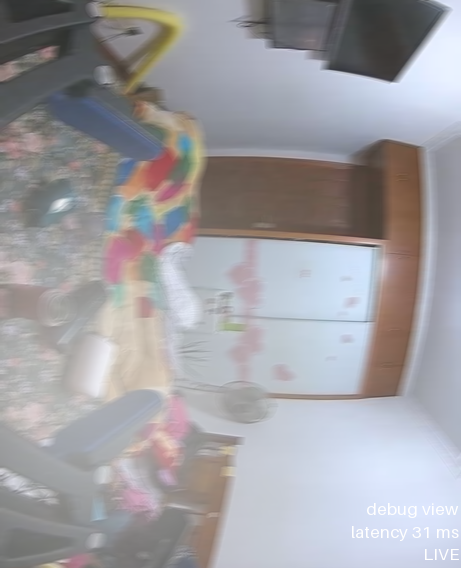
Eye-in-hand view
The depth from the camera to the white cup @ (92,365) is 0.51 meters.
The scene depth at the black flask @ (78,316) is 0.49 meters.
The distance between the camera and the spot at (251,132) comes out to 2.37 meters.
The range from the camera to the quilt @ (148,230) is 1.05 meters.
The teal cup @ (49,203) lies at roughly 0.39 meters from the camera.
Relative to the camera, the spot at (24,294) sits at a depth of 0.35 meters.
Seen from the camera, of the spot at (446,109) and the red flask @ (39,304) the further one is the spot at (446,109).
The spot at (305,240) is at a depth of 2.32 meters.
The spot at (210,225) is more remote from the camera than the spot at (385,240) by 0.81 meters.
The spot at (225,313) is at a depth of 2.25 meters.
